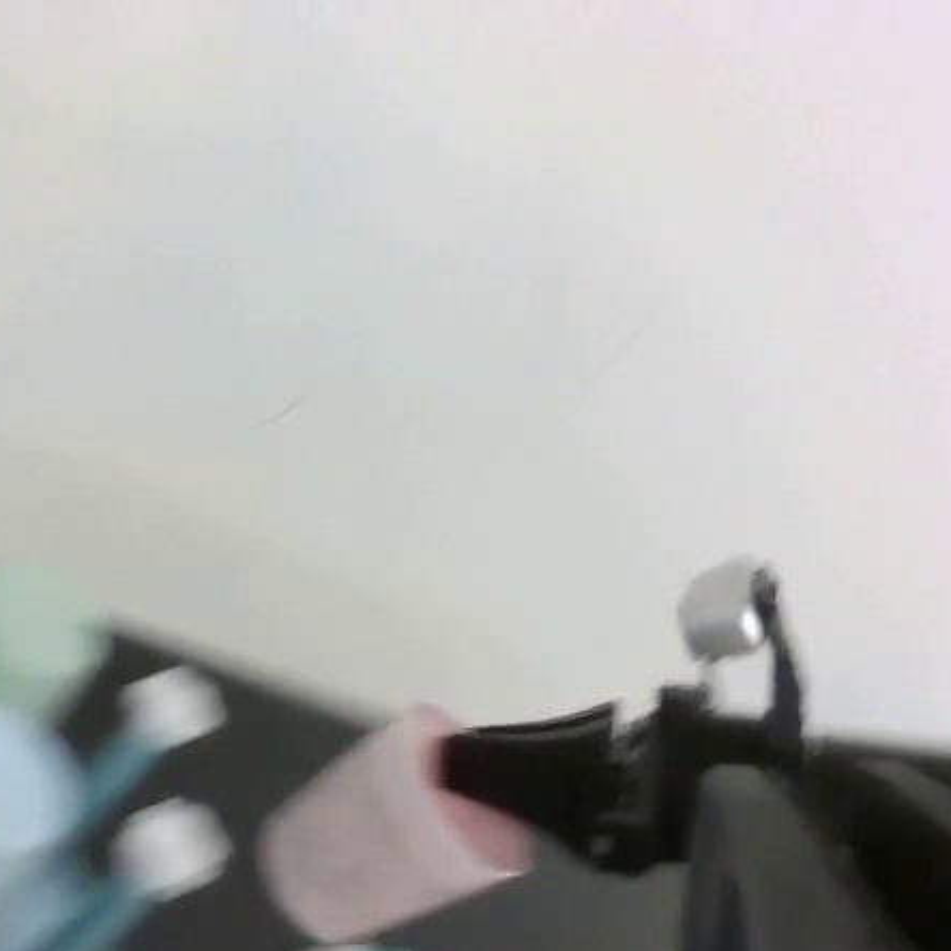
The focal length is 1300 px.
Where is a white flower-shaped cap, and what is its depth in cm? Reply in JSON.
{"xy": [172, 849], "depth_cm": 39.0}
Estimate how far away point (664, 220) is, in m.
0.50
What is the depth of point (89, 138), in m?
0.46
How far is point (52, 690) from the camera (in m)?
0.39
